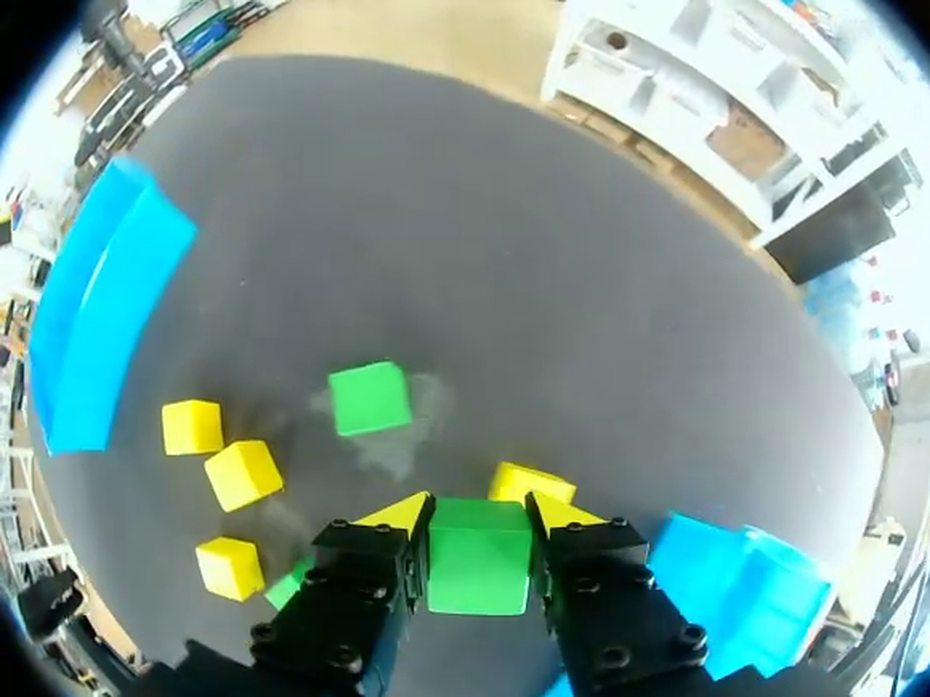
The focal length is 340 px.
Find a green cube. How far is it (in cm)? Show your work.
Position in the image: (369, 393)
Edges: (362, 367), (376, 430)
Size in pixels = √((376 - 362)² + (430 - 367)²) = 65 px
Physical size ≈ 2.9 cm
Distance = focal length · physical size / size in pixels = 340 · 2.9 / 65 = 15.2 cm
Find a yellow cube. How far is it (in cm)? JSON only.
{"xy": [244, 473], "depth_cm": 13.4}
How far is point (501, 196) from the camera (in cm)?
19.1
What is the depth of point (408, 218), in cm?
18.5
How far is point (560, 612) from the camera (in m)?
0.062
